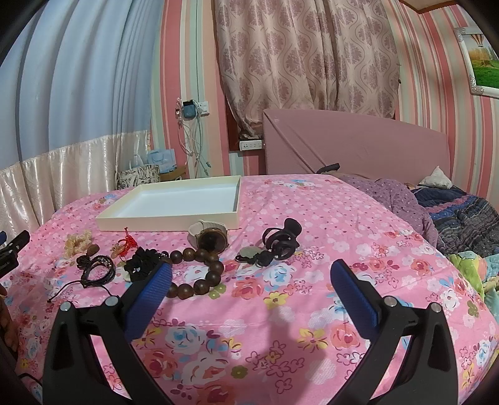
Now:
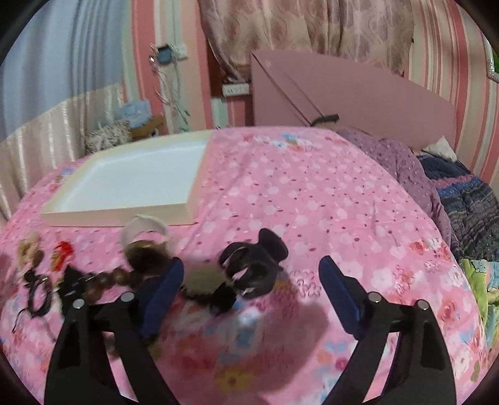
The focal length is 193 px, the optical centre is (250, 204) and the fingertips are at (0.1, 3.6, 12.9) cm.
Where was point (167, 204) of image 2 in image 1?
[223, 213]
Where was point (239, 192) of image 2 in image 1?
[267, 212]
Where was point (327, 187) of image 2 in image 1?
[325, 208]
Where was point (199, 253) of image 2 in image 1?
[246, 240]
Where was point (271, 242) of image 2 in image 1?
[294, 226]
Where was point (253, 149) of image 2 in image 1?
[272, 188]
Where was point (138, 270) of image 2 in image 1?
[207, 249]
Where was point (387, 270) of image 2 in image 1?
[366, 245]
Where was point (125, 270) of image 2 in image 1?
[194, 250]
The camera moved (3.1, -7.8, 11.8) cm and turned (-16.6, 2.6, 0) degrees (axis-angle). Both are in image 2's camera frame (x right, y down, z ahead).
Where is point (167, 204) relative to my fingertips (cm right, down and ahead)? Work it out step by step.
Same point in image 1: (223, 213)
Lens distortion: small
Corrected for the turn = (223, 213) rotated by (16.6, -2.6, 0) degrees = (213, 156)
Disparity in y = 156 − 204 = -48 px
Pixels from centre = 156 − 204 = -48 px
Depth = (focal length × move down − pixels from centre × move ahead) / disparity = (193 × (-7.8) − (-48) × 11.8) / (-48) = (-1505.4 − (-566.4)) / (-48) = -939 / (-48) = 19.6 cm
Right of the camera ≈ -9.0 cm
Down from the camera ≈ 0.0 cm
From the fingertips = (right, down, depth) − fingertips = (-9.0, 0.0, 19.6) − (0.1, 3.6, 12.9) = (-9.1, -3.6, 6.7) cm
Between the fingers? no
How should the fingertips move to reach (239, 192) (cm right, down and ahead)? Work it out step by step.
Same point in image 1: (267, 212)
Lens distortion: small
Corrected for the turn = (267, 212) rotated by (16.6, -2.6, 0) degrees = (259, 155)
Disparity in y = 155 − 192 = -37 px
Pixels from centre = 155 − 204 = -49 px
Depth = (focal length × move down − pixels from centre × move ahead) / disparity = (193 × (-7.8) − (-49) × 11.8) / (-37) = (-1505.4 − (-578.2)) / (-37) = -927.2 / (-37) = 25.1 cm
Right of the camera = (x − centre x) × depth / focal length = (239 − 250) × 25.1 / 193 = -1.4 cm
Down from the camera = (y − centre y) × depth / focal length = (192 − 204) × 25.1 / 193 = -1.6 cm
From the fingertips = (right, down, depth) − fingertips = (-1.4, -1.6, 25.1) − (0.1, 3.6, 12.9) = (-1.5, -5.2, 12.2) cm
Between the fingers? no
